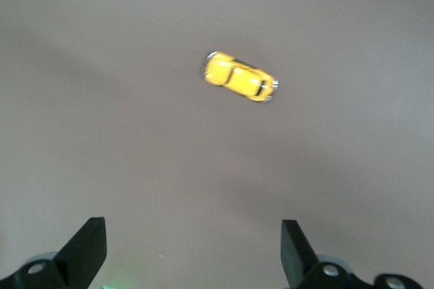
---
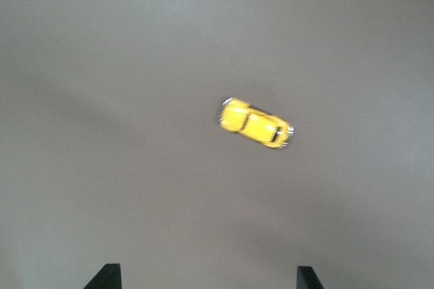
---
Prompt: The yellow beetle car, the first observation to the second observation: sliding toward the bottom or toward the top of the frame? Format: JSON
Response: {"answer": "toward the bottom"}

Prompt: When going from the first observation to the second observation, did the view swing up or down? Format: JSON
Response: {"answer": "up"}

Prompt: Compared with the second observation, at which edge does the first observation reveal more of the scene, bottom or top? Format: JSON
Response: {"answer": "bottom"}

